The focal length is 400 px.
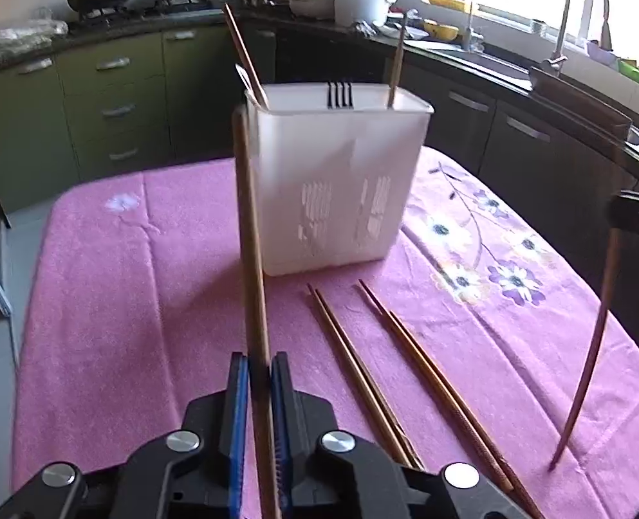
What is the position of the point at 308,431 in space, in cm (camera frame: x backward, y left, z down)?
(-8.6, 0.2, 4.0)

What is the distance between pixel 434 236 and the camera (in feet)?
1.439

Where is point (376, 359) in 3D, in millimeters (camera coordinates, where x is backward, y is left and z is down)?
(-303, -46, 78)

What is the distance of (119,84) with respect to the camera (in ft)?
4.683

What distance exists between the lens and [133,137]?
1623 mm

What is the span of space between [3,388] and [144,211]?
0.974 metres

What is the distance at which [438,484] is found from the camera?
0.069 metres

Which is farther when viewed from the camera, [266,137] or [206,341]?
[206,341]

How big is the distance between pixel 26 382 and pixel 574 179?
3.398 feet

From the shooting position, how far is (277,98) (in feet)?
0.976

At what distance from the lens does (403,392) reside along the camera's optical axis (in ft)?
0.922

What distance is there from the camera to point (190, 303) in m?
0.322

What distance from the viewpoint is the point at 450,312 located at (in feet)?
1.150

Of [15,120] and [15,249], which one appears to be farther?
[15,249]

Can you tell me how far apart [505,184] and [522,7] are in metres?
0.935

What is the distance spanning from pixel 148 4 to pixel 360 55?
1.314 metres

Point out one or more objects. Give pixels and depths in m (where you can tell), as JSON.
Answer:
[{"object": "desk", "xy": [107, 297], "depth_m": 0.315}, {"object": "white spoon", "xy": [244, 79]}, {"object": "long pale wooden chopstick", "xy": [253, 297]}, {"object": "darker brown wooden chopstick", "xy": [589, 354]}, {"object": "black fork", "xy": [338, 93], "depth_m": 0.322}, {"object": "white rectangular plastic utensil holder", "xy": [335, 182], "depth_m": 0.310}]

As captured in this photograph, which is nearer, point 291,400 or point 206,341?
point 291,400
